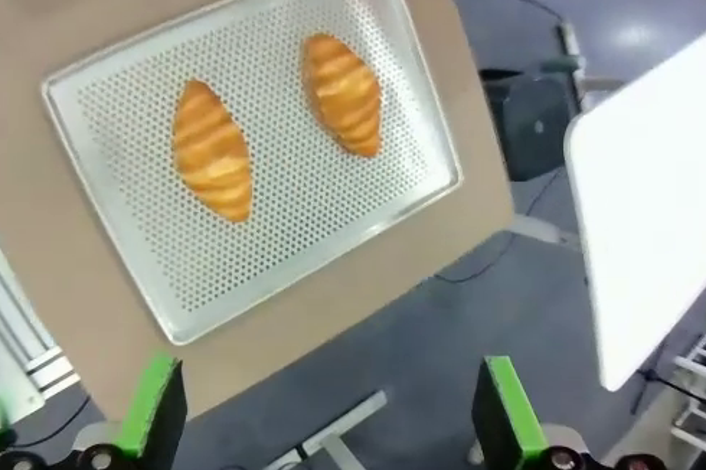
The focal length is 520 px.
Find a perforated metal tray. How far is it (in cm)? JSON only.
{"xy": [200, 268], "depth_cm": 54.2}
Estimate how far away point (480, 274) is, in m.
1.918
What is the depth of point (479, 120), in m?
0.665
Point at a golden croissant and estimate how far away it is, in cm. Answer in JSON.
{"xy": [209, 146], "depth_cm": 47.9}
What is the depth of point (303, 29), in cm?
54.4
